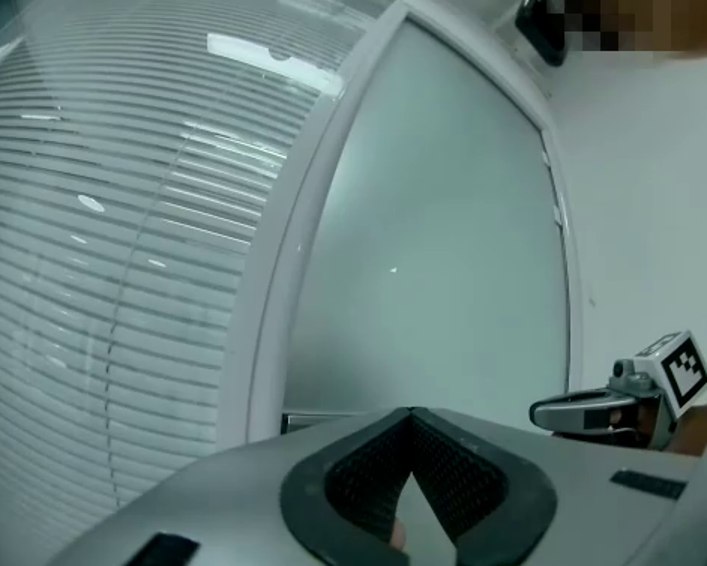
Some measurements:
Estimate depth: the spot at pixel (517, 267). Roughly 51.3cm from the viewpoint.
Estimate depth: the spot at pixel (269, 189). Roughly 29.5cm from the viewpoint.
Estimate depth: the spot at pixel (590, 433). Roughly 10.6cm from the viewpoint.
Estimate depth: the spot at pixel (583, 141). Roughly 74.9cm from the viewpoint.
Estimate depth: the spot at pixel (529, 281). Roughly 52.6cm from the viewpoint.
